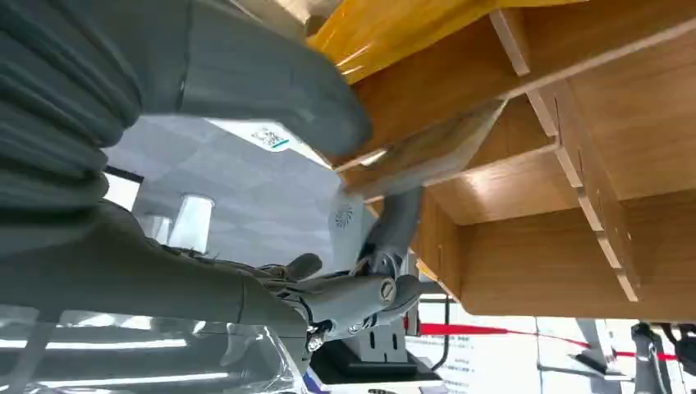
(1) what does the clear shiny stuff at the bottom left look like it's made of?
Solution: It looks like clear, thin plastic.
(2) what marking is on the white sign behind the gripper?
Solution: It has a square black-and-white code that looks like a QR code.
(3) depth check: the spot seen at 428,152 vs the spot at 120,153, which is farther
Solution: Ranking the spot seen at 428,152 and the spot at 120,153 by depth, the farther comes out as the spot at 120,153.
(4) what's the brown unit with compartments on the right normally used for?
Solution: storing or displaying items
